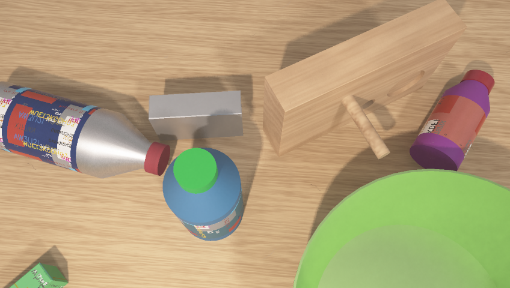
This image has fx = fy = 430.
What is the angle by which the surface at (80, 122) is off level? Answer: 7°.
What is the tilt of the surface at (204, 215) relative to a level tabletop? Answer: 56°.
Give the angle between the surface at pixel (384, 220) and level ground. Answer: 63°.
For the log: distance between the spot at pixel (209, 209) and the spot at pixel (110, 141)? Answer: 12.6 cm.
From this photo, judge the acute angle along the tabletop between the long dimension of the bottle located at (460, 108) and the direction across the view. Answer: 55°.
